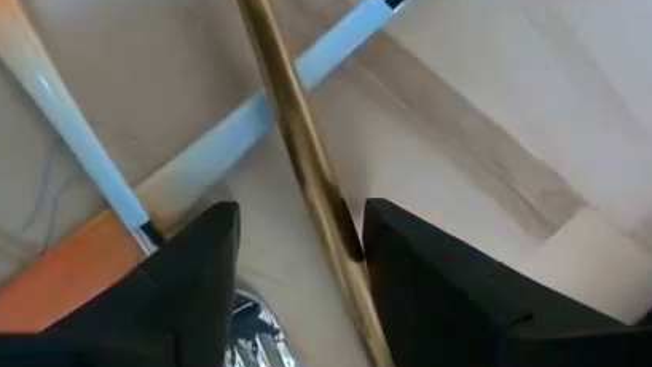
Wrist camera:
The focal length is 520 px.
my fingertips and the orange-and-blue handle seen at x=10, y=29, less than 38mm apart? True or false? False.
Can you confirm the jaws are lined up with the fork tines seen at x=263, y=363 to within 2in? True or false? True.
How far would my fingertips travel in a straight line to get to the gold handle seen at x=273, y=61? 1.5in.
